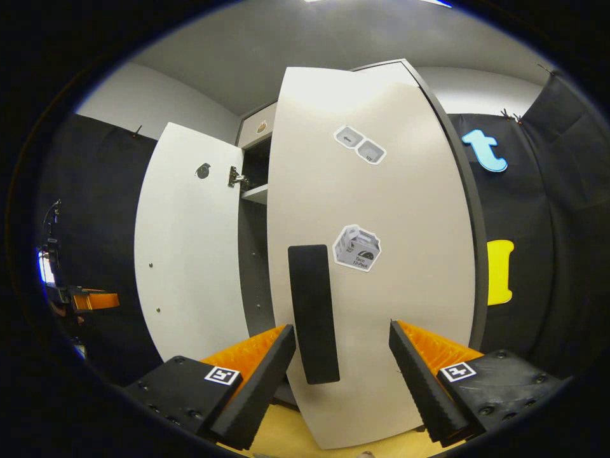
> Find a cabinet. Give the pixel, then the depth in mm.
(254, 210), 545 millimeters
